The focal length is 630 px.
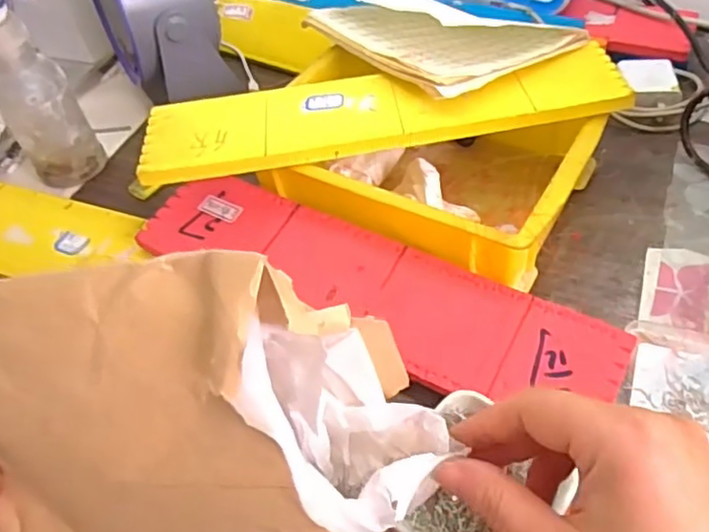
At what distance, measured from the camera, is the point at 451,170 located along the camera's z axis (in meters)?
0.520

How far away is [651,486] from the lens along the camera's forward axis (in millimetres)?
199

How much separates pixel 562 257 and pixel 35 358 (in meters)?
0.340

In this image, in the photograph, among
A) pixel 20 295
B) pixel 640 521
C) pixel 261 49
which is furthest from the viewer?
pixel 261 49

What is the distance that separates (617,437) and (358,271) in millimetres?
246

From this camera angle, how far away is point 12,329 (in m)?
0.239

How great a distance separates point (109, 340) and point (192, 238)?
256mm

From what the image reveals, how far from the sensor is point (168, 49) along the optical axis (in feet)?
1.774

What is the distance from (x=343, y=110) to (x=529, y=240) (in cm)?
17.4

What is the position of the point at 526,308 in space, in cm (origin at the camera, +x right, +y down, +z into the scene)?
(11.1, 2.7, 39.2)

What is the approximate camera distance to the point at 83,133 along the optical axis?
1.863ft

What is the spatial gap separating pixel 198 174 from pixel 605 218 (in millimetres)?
304

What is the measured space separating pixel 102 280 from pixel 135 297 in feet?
0.048

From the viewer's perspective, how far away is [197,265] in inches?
8.61

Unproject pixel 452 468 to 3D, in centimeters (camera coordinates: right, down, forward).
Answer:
(4.0, 8.0, 25.1)

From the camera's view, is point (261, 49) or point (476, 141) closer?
point (476, 141)

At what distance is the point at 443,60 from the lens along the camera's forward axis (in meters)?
0.454

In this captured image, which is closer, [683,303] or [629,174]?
[683,303]

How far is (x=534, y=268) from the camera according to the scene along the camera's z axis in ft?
1.423

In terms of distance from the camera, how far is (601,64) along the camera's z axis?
0.447 meters

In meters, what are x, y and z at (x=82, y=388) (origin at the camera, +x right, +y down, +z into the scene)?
(-0.094, 0.042, 0.234)

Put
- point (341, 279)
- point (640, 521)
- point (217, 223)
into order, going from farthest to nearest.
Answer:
point (217, 223), point (341, 279), point (640, 521)

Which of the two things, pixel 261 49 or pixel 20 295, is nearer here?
pixel 20 295
